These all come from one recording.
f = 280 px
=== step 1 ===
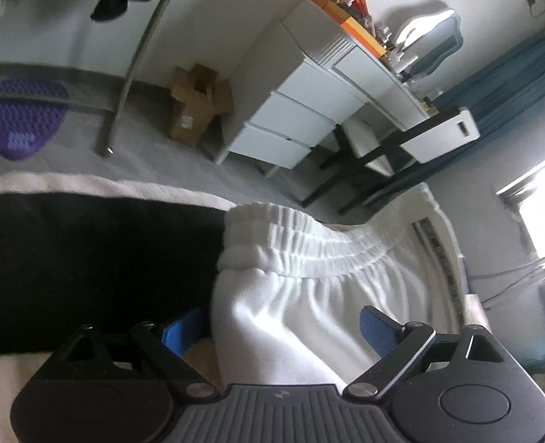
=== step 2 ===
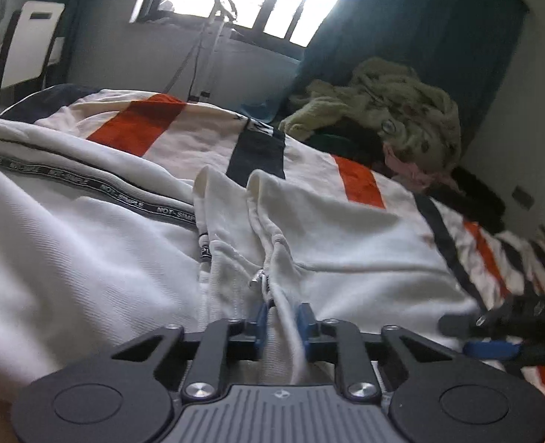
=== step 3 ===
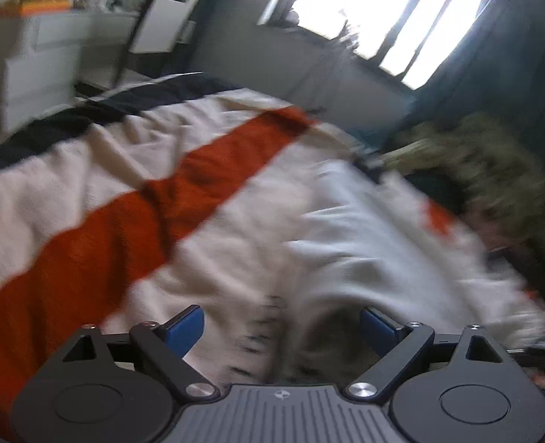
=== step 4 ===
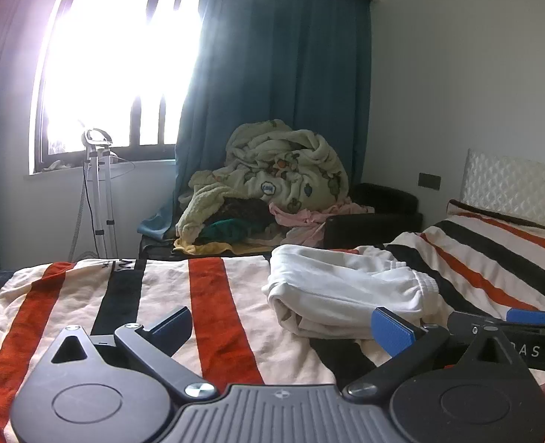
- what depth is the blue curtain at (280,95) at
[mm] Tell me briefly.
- It's about 1772 mm away.
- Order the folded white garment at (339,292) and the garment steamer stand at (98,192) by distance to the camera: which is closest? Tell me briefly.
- Should be the folded white garment.
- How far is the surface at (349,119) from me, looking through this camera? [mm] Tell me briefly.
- Estimated at 1957 mm.
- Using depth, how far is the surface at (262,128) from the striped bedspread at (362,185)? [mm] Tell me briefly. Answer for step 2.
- It's about 234 mm.
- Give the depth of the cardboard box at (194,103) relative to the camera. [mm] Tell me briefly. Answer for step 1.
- Maybe 1026 mm.
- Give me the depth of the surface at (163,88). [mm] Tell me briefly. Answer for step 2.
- Somewhere near 1357 mm.
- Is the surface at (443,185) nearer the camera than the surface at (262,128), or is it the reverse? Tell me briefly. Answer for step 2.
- The surface at (262,128) is nearer the lens.
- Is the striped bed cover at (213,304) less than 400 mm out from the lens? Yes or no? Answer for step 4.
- No.
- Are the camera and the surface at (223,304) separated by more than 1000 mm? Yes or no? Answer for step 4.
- No.
